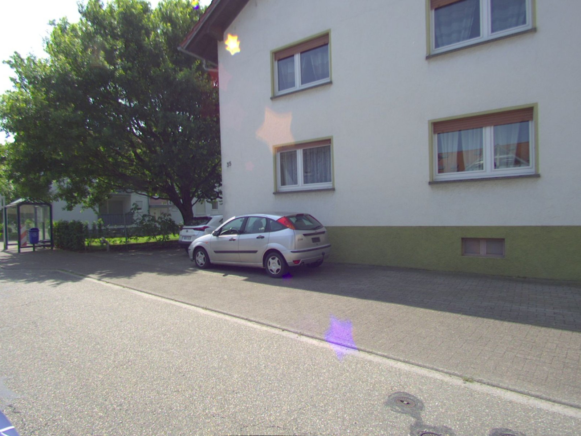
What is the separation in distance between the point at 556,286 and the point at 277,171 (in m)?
6.97

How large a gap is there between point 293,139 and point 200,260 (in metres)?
4.21

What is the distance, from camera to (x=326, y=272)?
28.3 ft

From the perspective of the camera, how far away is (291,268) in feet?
27.1

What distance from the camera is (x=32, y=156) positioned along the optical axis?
565 inches

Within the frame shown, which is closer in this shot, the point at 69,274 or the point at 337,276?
the point at 337,276

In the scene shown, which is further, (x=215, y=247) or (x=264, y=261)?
(x=215, y=247)

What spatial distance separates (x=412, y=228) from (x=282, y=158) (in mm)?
4391

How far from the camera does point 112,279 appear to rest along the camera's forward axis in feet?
29.0

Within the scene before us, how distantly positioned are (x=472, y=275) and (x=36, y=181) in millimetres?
16450

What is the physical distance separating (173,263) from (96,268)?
7.46 ft

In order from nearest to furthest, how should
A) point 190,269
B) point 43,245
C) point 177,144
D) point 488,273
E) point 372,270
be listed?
point 488,273, point 372,270, point 190,269, point 177,144, point 43,245

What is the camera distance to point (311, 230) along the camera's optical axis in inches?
327

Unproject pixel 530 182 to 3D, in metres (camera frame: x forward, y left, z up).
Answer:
(7.44, -4.67, 0.67)

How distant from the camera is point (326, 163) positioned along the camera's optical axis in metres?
10.3

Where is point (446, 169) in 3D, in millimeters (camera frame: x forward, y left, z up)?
(8652, -3582, 1087)

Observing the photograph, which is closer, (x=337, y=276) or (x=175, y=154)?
(x=337, y=276)

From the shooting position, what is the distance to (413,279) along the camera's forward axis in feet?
24.7

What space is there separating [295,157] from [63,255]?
36.0ft

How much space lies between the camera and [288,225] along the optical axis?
26.7 ft

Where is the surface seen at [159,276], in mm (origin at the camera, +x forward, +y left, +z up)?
(8930, 3303, -1439)

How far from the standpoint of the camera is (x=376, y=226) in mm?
9121

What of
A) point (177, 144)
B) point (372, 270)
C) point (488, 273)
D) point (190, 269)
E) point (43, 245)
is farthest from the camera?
point (43, 245)
